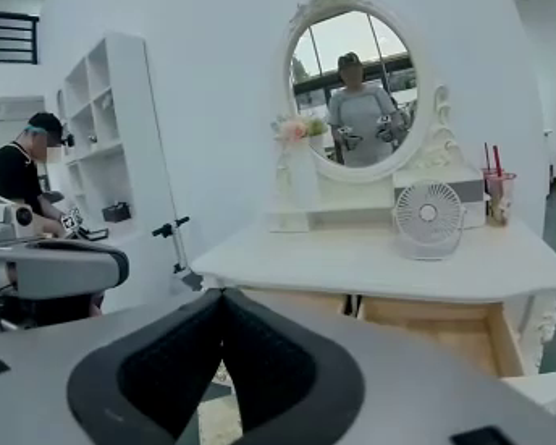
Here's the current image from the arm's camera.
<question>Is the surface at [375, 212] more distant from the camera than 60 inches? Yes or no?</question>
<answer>no</answer>
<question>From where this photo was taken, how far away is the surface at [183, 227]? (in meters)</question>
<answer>It's 1.321 meters away.</answer>
